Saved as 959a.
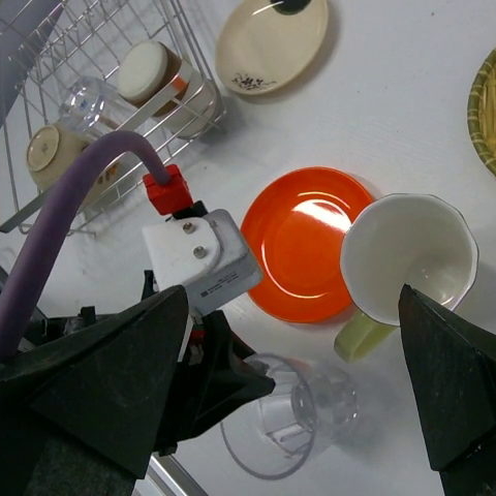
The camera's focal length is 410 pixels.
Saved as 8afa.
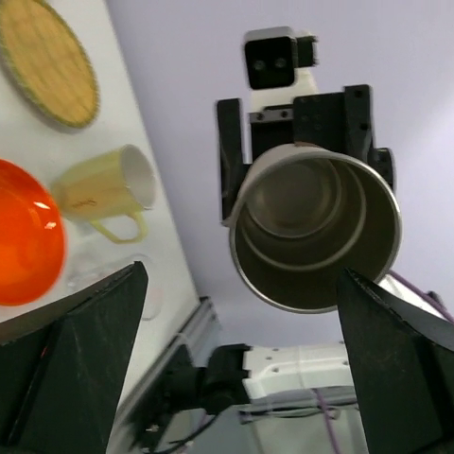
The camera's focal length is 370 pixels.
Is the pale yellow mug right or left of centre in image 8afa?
Left

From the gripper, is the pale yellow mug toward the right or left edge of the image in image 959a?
Right

